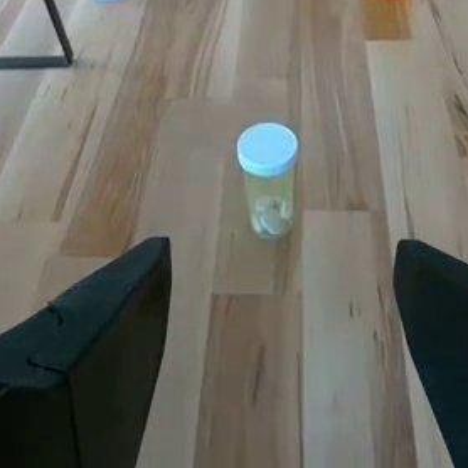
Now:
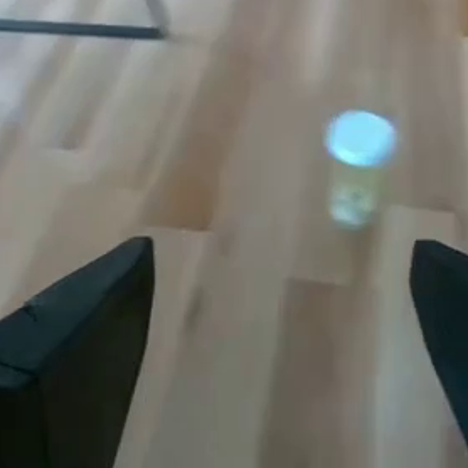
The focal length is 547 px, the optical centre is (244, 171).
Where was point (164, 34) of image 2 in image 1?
[72, 61]
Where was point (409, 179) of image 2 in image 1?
[325, 183]
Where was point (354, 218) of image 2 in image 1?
[273, 227]
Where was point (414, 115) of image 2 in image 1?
[325, 120]
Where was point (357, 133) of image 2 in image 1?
[268, 145]
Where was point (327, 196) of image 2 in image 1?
[245, 208]
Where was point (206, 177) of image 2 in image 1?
[125, 202]
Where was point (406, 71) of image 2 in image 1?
[314, 78]
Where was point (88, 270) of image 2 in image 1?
on the gripper
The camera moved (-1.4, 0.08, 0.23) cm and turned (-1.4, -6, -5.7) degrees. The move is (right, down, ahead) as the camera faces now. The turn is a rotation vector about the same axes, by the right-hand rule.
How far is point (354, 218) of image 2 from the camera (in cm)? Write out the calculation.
Match in image 1: (273, 227)
Lens distortion: small
Corrected for the turn = (273, 227) rotated by (1.4, 6, 5.7) degrees = (326, 220)
Parallax in x = 326 − 354 = -28 px
Pixels from centre = 326 − 244 = 82 px
Depth = (focal length × move right − pixels from centre × move ahead) ÷ parallax = (547 × (-1.4) − 82 × 0.23) ÷ (-28) = (-765.8 − 18.86) ÷ (-28) = -784.66 ÷ (-28) = 28.0 cm
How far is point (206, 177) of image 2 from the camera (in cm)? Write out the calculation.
Match in image 1: (125, 202)
Lens distortion: small
Corrected for the turn = (125, 202) rotated by (1.4, 6, 5.7) degrees = (182, 179)
Parallax in x = 182 − 206 = -24 px
Pixels from centre = 182 − 244 = -62 px
Depth = (focal length × move right − pixels from centre × move ahead) ÷ parallax = (547 × (-1.4) − (-62) × 0.23) ÷ (-24) = (-765.8 − (-14.26)) ÷ (-24) = -751.54 ÷ (-24) = 31.3 cm
